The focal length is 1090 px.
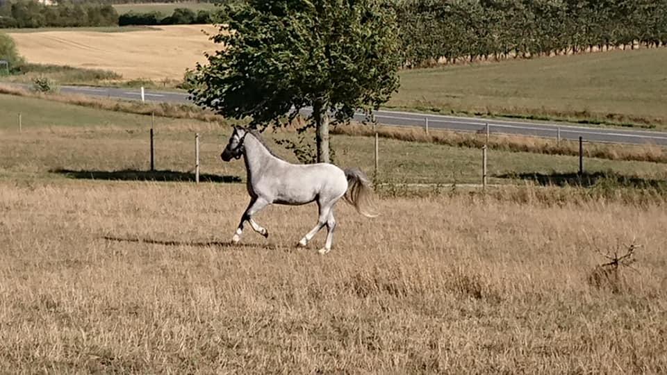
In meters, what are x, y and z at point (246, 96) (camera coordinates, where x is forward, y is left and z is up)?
(32.16, 2.56, 2.67)

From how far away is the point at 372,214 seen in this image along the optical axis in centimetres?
1828

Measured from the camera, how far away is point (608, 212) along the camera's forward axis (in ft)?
78.8

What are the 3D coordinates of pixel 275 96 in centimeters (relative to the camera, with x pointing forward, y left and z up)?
(3189, 169, 266)

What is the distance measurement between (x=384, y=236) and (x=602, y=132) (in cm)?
3882

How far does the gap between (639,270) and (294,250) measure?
523 cm

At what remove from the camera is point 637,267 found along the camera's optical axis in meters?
15.9

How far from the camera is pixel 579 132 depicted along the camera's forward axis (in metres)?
54.6

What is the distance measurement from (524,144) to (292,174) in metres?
28.7

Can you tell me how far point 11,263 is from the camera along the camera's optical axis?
1556 cm

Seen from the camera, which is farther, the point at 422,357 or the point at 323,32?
the point at 323,32

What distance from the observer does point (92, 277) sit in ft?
46.2

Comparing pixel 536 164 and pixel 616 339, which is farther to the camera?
pixel 536 164

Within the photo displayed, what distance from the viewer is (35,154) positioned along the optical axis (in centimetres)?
4094

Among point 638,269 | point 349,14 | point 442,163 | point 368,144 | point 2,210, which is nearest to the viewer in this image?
point 638,269

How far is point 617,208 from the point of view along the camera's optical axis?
2489 cm

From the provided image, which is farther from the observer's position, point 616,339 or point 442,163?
point 442,163

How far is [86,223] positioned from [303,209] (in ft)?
17.6

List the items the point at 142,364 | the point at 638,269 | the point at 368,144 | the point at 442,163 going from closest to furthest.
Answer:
1. the point at 142,364
2. the point at 638,269
3. the point at 442,163
4. the point at 368,144

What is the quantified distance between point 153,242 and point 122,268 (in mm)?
3164

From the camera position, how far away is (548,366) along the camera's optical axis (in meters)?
9.27

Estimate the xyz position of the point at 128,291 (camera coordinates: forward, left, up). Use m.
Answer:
(12.90, 2.41, -1.23)

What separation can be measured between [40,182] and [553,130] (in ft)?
103
